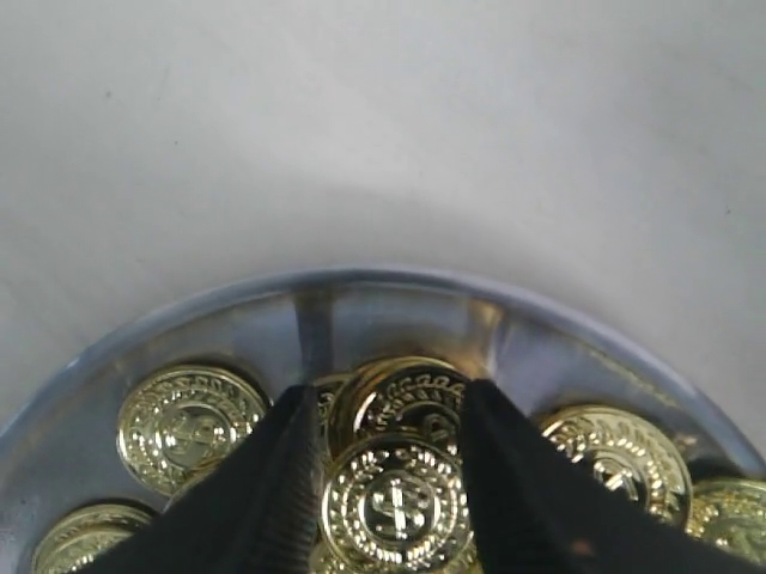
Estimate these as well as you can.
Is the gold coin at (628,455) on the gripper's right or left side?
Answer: Right.
